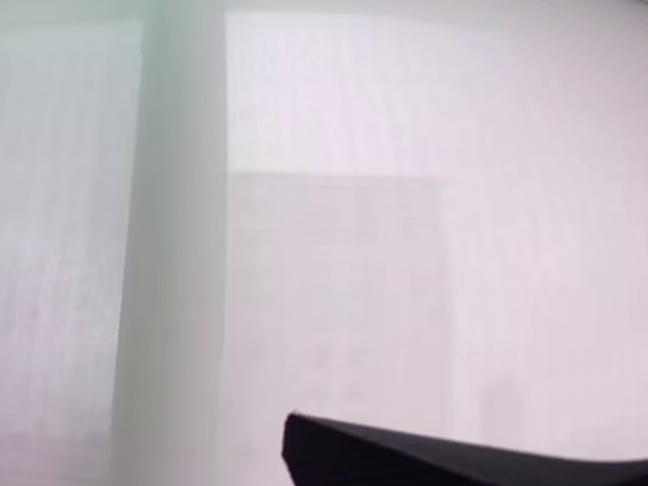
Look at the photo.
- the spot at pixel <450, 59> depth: 850 millimeters
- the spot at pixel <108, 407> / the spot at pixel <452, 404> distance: 422 millimeters
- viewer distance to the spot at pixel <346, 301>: 680 millimeters
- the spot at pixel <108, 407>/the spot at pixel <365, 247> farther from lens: the spot at pixel <365, 247>
